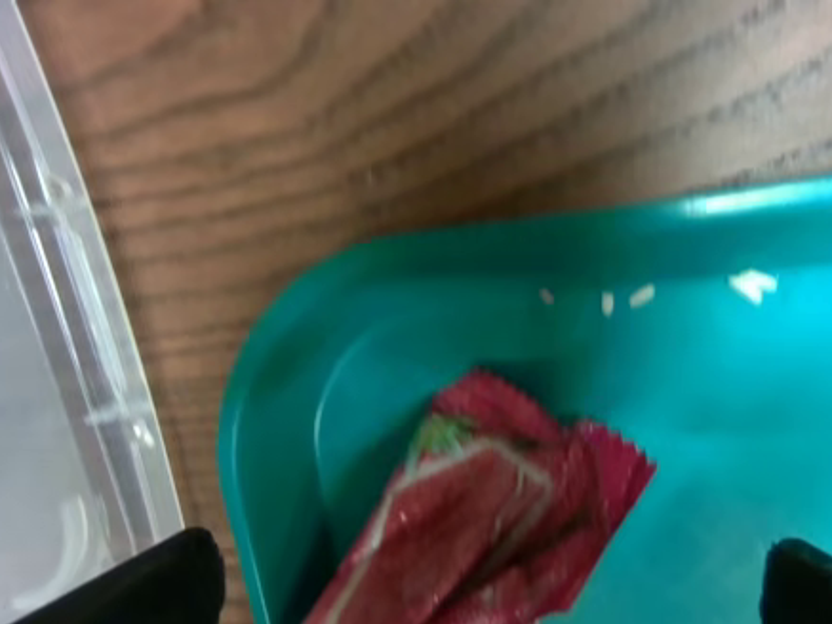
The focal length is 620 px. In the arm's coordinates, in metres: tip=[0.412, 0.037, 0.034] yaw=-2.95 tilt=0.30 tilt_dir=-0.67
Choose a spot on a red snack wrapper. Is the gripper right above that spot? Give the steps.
Red snack wrapper: at (516, 487)
Where the gripper would land: (509, 505)
Offset right in the image: about 0.001 m
Offset up in the image: about 0.003 m
Image right, in the arm's axes = (cos(yaw), sin(yaw)) = (cos(-2.95), sin(-2.95)) = (-0.982, -0.190)
Image up, in the arm's axes = (-sin(yaw), cos(yaw)) = (0.190, -0.982)
Move = offset right * image right + offset up * image up = 0.001 * (-0.982, -0.190) + 0.003 * (0.190, -0.982) = (0.000, -0.003) m
Target = tip + move = (0.412, 0.037) + (0.000, -0.003) = (0.412, 0.034) m
Length of the move = sqrt(0.000^2 + (-0.003)^2) = 0.003 m
Lined up (within 0.02 m)? 0.003 < 0.02, so yes
